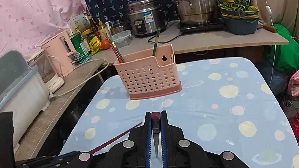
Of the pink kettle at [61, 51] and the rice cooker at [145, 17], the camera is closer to the pink kettle.
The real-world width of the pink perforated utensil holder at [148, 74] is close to 18.2cm.
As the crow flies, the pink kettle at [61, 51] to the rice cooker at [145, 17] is 57.9cm.
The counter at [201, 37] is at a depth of 72.9cm.
